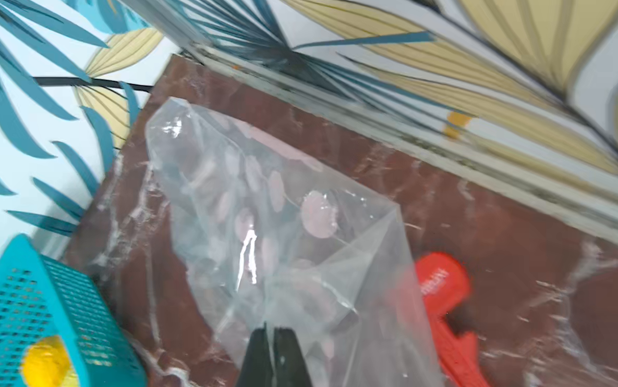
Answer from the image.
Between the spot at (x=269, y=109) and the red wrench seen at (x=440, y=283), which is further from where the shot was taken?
the spot at (x=269, y=109)
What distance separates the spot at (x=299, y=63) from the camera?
40.2 cm
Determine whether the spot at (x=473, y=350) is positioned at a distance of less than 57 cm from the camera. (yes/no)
yes
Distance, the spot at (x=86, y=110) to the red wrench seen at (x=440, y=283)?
51.8 cm
